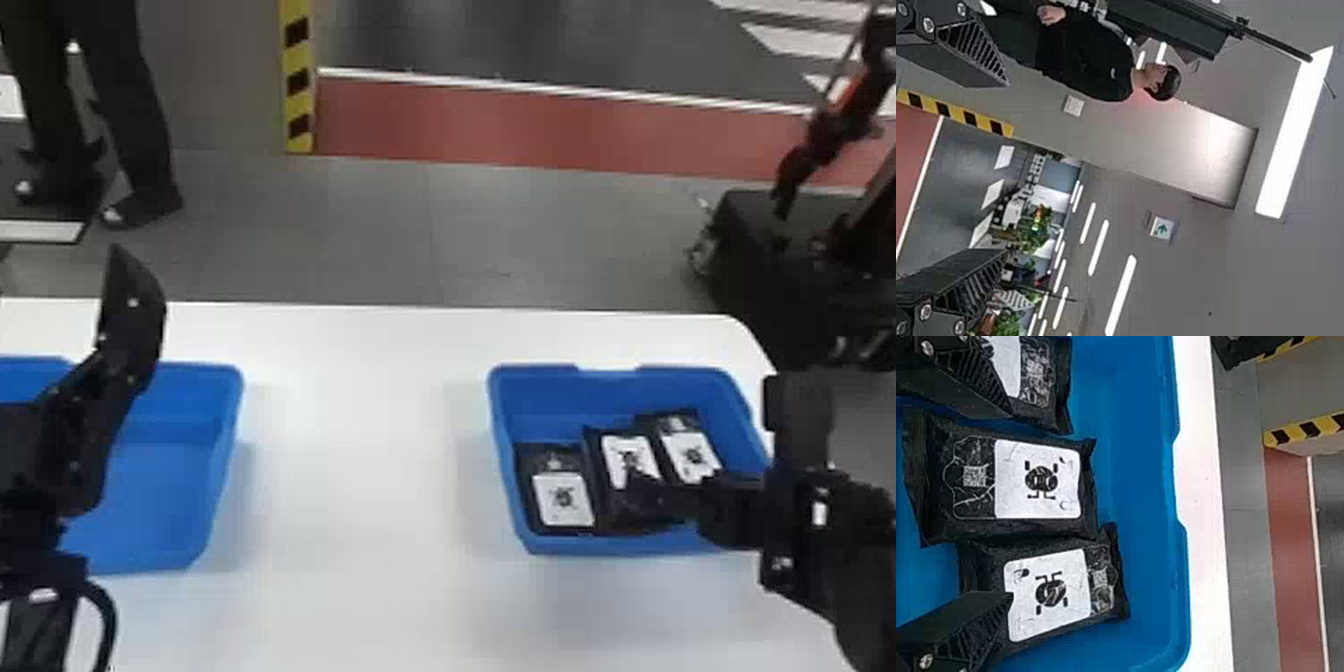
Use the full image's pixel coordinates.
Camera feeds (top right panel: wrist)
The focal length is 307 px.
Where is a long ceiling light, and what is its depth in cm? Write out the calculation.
Position in the image: (1295, 134)
Opposite edges: (1266, 215), (1319, 49)
Size in pixels = sqrt((1319 - 1266)**2 + (215 - 49)**2) = 174 px
True size ~ 122.7 cm
Distance = focal length * true size / size in pixels = 307 * 122.7 / 174 = 216.5 cm
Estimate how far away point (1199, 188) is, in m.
2.488
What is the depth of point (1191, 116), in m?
2.460
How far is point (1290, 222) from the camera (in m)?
1.958
